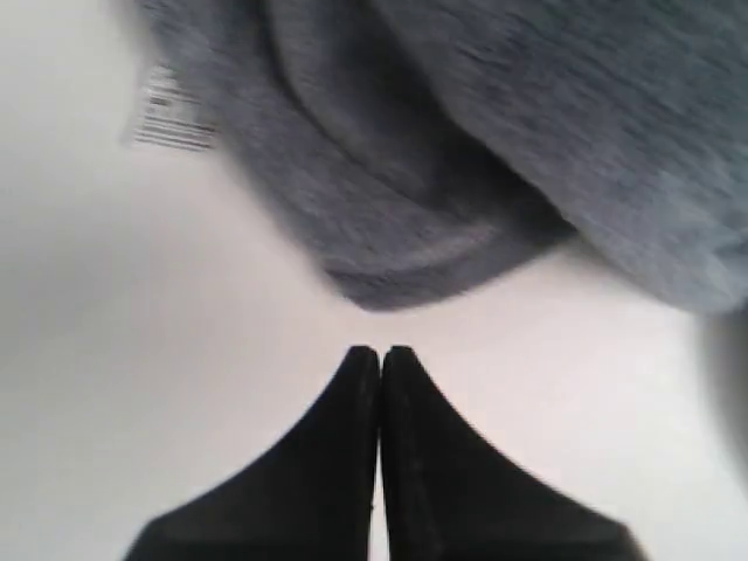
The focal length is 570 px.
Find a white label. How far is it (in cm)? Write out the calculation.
Location: (172, 119)
Edge pixels: (143, 101), (208, 119)
Size in pixels = √((208 − 143)² + (119 − 101)²) = 67 px
Real size ≈ 2.3 cm
Distance from the camera = focal length × real size ÷ size in pixels = 570 × 2.3 ÷ 67 = 19.6 cm
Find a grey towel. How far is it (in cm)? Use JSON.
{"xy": [386, 119], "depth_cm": 16.2}
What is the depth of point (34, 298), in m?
0.20
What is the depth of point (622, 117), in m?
0.11
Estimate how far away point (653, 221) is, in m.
0.13
